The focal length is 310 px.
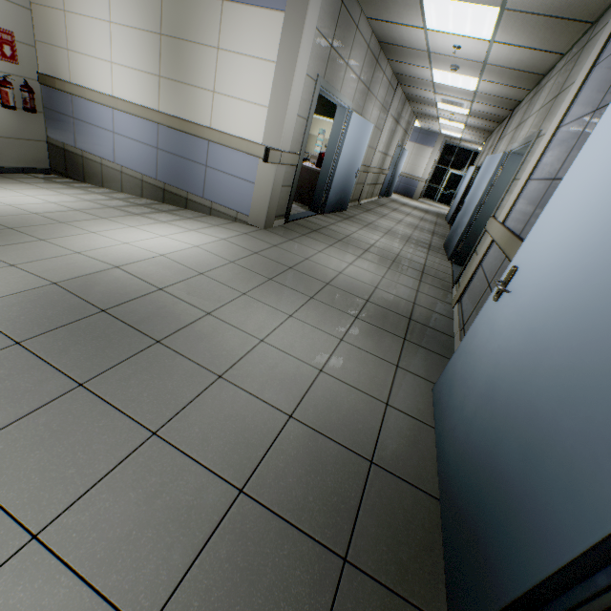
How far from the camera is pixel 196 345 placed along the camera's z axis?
2.08 meters

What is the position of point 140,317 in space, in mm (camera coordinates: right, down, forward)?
(-1175, 85, 2180)

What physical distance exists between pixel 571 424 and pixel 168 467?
1.52 m

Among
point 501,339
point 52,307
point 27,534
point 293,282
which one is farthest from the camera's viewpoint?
point 293,282

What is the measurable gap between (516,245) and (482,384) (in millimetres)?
1473

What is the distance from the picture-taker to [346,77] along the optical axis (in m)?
5.25

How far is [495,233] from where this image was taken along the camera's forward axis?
338 cm

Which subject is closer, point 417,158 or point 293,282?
point 293,282

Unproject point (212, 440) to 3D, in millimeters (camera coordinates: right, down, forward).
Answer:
(-461, 669, 1514)

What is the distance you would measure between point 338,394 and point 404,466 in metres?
0.56

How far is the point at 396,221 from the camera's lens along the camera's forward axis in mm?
8977

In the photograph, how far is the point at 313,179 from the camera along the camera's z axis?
680 centimetres

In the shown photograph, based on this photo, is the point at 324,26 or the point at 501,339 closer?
the point at 501,339

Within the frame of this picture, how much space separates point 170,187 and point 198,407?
4715mm

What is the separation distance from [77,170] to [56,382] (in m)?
6.20

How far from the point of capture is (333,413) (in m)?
1.87

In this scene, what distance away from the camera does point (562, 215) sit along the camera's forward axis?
1.45 meters

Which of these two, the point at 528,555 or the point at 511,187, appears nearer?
the point at 528,555

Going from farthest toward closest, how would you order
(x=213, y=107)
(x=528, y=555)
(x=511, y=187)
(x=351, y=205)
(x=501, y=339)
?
(x=351, y=205) → (x=213, y=107) → (x=511, y=187) → (x=501, y=339) → (x=528, y=555)

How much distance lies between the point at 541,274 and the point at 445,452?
1.03 meters

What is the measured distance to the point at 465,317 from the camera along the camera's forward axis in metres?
3.24

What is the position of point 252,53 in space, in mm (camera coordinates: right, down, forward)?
(-690, -3278, 3980)

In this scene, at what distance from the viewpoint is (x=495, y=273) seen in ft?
9.52
